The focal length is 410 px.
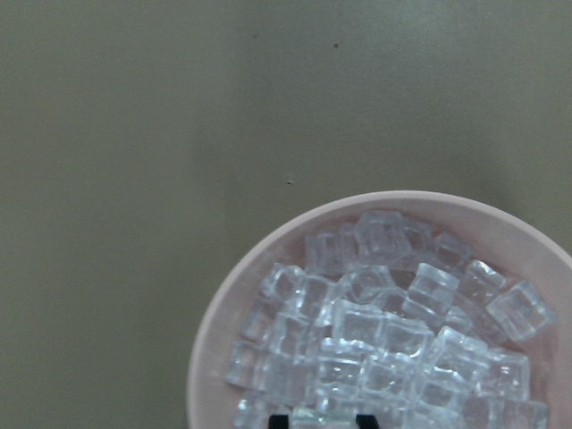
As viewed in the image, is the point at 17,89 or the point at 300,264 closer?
the point at 300,264

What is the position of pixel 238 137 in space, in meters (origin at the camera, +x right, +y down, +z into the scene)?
(-0.034, -0.052, 0.284)

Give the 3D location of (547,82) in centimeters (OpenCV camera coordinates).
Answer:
(17.0, -8.5, 27.0)

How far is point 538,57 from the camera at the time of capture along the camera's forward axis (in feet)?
0.88

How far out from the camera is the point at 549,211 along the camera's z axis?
0.28 metres

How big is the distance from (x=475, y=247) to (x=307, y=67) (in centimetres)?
15.7

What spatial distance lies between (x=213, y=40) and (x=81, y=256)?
178 millimetres

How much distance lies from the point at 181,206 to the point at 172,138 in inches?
1.88

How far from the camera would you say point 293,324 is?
22.9cm

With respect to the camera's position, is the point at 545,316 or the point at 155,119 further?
the point at 155,119

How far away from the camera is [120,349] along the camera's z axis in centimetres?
30.0

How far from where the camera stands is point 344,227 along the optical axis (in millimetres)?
224

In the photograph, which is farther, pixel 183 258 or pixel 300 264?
pixel 183 258

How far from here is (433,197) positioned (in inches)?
7.22

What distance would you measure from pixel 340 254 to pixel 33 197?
22.6 centimetres

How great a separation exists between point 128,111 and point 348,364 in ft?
0.72

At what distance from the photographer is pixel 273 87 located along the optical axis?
0.28 metres

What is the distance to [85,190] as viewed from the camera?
0.29 m

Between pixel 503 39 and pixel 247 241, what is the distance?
0.22m

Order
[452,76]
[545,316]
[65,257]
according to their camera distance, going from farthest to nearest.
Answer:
[65,257] → [452,76] → [545,316]

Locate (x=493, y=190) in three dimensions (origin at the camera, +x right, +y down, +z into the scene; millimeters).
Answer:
(138, -15, 276)

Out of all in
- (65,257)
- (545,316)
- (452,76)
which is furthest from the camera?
(65,257)

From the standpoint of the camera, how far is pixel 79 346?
302 mm
